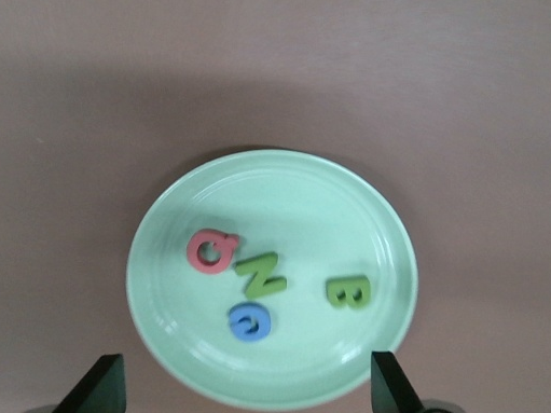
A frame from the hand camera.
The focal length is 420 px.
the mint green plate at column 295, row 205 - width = 7.7 inches
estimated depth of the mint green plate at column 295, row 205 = 11.3 inches
